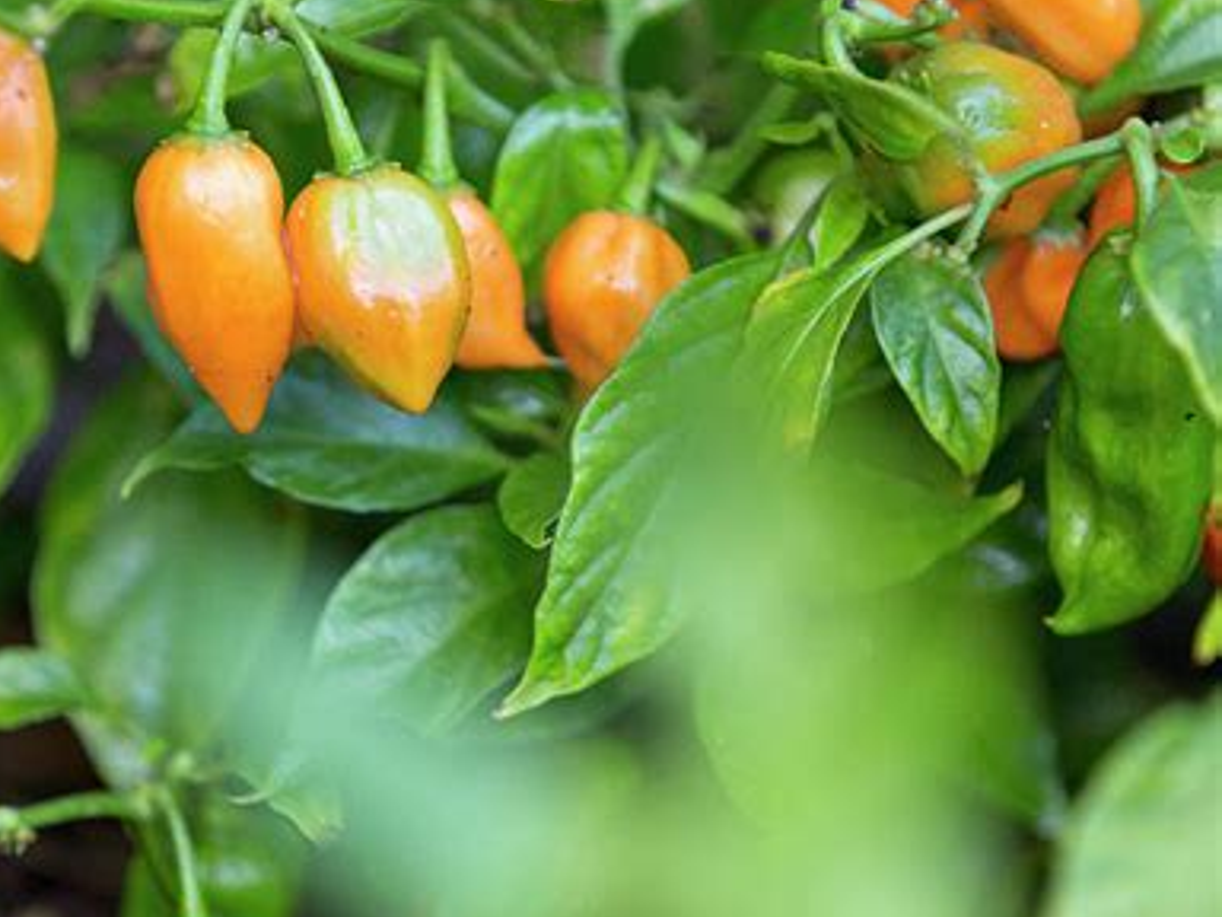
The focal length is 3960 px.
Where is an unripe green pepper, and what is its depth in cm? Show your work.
Pixel: (1121, 453)
Endpoints: (1121, 234), (1121, 619)
Span in the image = 619 − 234 = 385 px
Physical span ≈ 5.1 cm
Depth = focal length × physical span ÷ span in the image = 3960 × 5.1 ÷ 385 = 52.5 cm
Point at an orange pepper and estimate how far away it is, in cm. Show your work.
Pixel: (217, 265)
Endpoints: (192, 135), (249, 431)
Span in the image = √((249 − 192)² + (431 − 135)²) = 301 px
Physical span ≈ 4.0 cm
Depth = focal length × physical span ÷ span in the image = 3960 × 4.0 ÷ 301 = 52.6 cm
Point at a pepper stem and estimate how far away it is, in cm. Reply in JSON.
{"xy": [323, 87], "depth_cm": 53.2}
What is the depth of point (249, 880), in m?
0.607
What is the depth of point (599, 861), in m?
0.584
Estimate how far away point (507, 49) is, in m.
0.613
